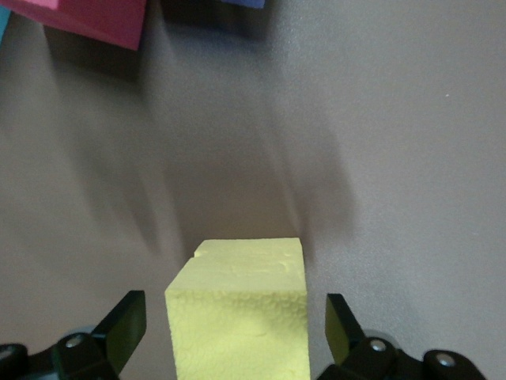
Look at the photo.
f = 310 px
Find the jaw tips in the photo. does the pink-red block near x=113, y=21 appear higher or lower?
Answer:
In the photo, the pink-red block near x=113, y=21 appears higher than the jaw tips.
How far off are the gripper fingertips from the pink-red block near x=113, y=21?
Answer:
156 mm in a straight line.
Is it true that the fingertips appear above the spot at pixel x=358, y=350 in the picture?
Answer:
Yes.
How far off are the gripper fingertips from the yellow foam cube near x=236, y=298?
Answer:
50 mm in a straight line.
